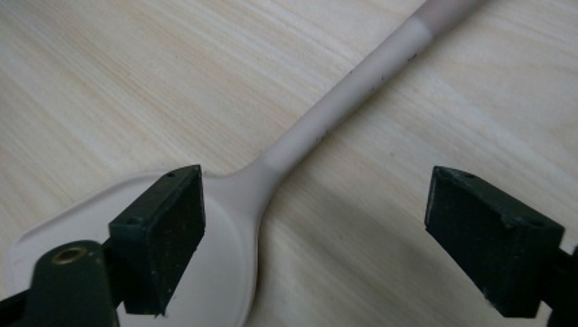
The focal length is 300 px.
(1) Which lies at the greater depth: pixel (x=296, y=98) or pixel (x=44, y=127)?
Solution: Pixel (x=44, y=127).
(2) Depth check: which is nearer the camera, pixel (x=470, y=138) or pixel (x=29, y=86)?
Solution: Pixel (x=470, y=138).
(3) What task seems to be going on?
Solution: picking up a spatula
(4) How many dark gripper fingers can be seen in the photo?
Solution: two fingers
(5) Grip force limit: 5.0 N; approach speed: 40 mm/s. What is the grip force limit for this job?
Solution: 5.0 N
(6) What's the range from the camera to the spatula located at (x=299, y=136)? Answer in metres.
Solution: 0.140 meters.
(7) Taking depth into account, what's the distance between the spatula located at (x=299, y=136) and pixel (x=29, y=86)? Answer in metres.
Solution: 0.171 meters.
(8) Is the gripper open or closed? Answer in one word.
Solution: Open
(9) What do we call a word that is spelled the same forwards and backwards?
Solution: A word spelled the same in both directions is called a palindrome.
